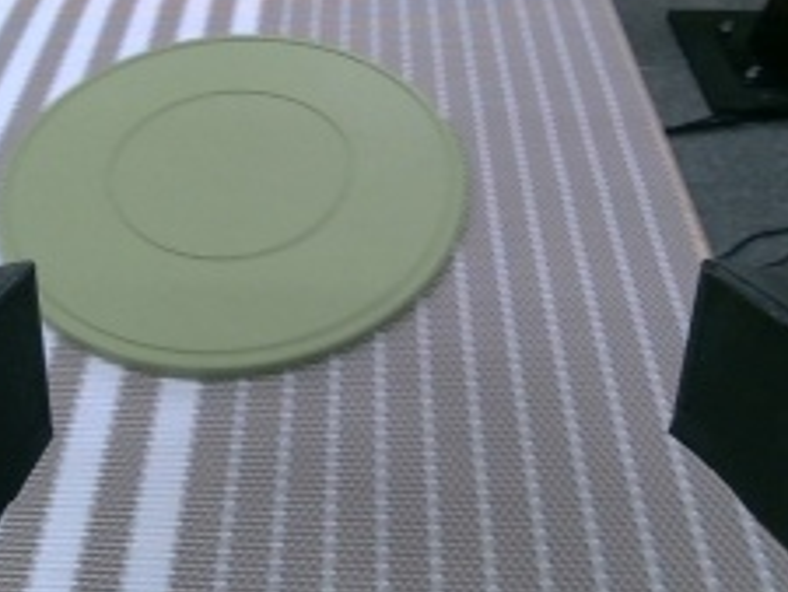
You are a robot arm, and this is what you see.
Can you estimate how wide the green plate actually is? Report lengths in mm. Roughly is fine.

Maybe 155 mm.

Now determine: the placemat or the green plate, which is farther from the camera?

It's the green plate.

